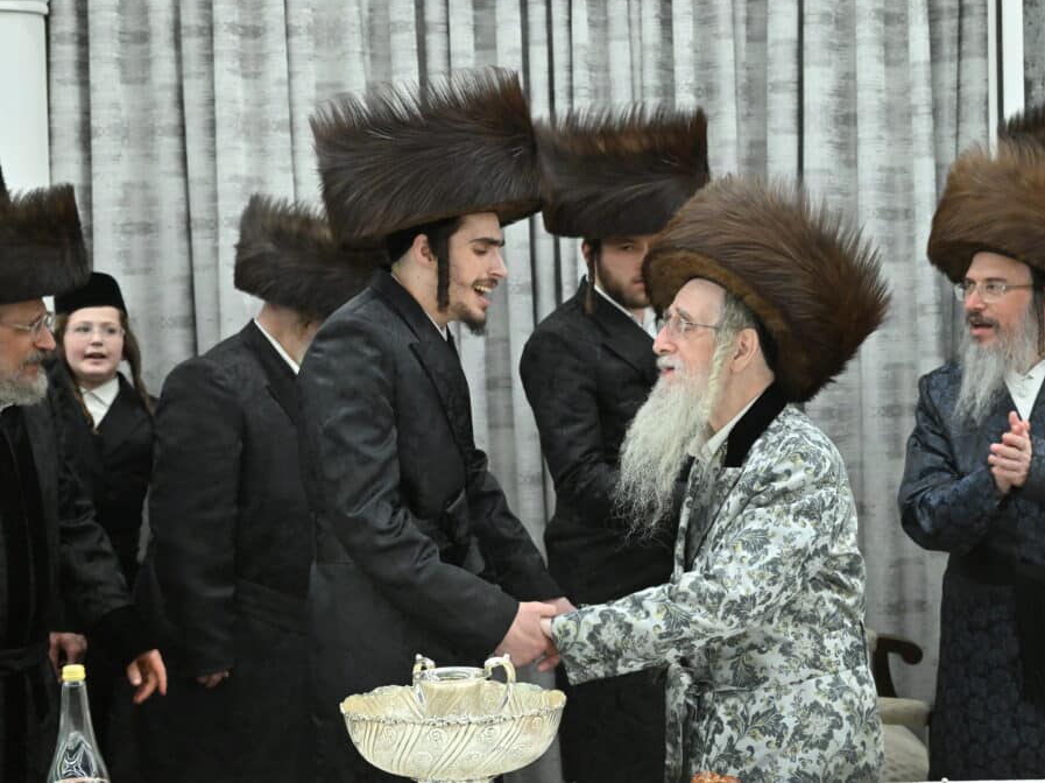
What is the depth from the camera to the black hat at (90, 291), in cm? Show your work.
Opposite edges: (54, 301), (123, 296)
True size parallel to the image plane: about 14.9 cm
Apparent size = sqrt((123 - 54)^2 + (301 - 296)^2) = 69 px
Focal length: about 2150 px
Depth = focal length * true size / apparent size = 2150 * 14.9 / 69 = 464.3 cm
